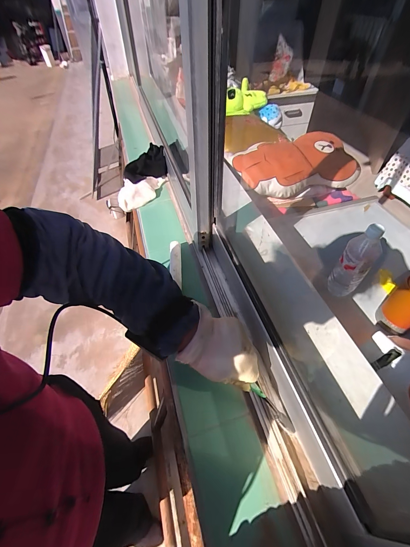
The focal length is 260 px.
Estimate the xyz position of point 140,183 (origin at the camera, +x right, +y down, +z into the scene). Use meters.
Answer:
(-0.184, -0.255, 0.730)

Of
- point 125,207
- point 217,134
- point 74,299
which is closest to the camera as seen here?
point 74,299

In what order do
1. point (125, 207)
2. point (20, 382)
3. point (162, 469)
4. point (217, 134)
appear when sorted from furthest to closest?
point (162, 469)
point (125, 207)
point (217, 134)
point (20, 382)

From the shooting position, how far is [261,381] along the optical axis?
0.405 m

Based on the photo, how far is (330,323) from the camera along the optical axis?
462 millimetres

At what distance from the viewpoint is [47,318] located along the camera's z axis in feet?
4.784

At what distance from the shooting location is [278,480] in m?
0.332

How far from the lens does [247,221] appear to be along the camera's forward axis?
0.669 meters

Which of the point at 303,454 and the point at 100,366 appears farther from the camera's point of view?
the point at 100,366

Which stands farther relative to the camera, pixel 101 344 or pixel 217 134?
pixel 101 344

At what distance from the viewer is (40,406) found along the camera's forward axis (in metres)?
0.269

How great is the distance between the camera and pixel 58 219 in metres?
0.305

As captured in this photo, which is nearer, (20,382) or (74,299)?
(20,382)

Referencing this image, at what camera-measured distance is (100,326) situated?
1.481 meters

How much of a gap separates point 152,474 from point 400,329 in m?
1.020

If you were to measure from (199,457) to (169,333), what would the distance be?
183 millimetres

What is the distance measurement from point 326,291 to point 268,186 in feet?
1.313

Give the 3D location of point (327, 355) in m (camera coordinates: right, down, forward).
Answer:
(0.202, 0.135, 0.425)

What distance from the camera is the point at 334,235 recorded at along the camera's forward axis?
0.854 m

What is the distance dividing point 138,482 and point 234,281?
97.0cm

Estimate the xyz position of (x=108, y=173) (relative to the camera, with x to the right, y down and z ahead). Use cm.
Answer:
(-94.7, -98.4, 252.0)

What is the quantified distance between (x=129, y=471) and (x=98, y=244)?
0.971 m

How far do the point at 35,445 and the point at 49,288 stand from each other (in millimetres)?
158
